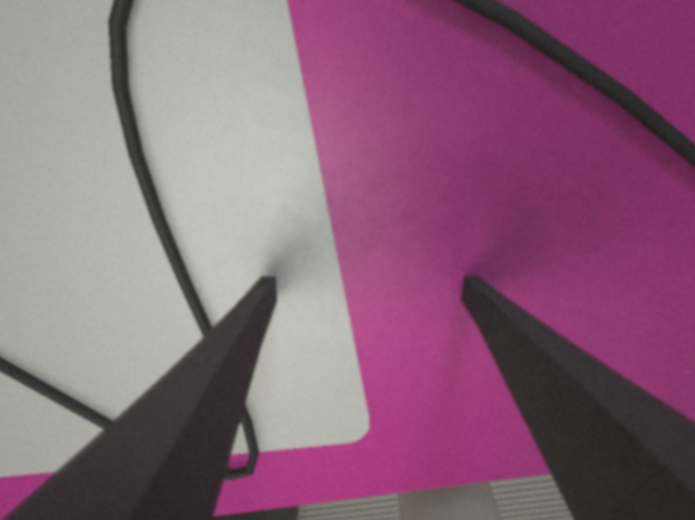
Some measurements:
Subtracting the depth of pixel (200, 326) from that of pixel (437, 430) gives 0.024m.
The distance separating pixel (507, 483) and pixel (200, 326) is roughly 1.503m.
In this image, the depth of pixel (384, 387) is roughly 0.169m.
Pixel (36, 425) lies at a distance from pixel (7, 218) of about 0.107m.
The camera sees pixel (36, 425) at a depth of 0.184m.
